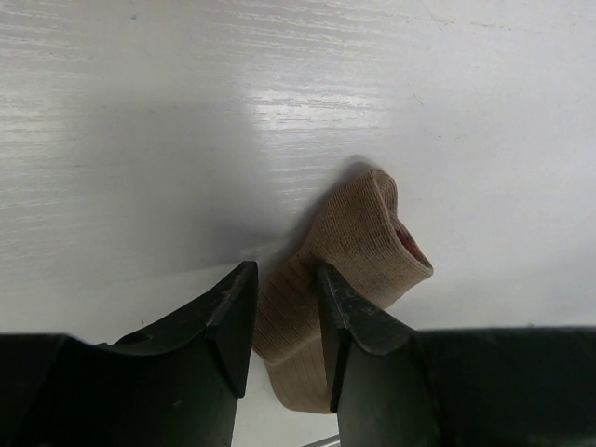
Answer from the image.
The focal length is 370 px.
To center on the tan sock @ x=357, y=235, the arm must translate right.
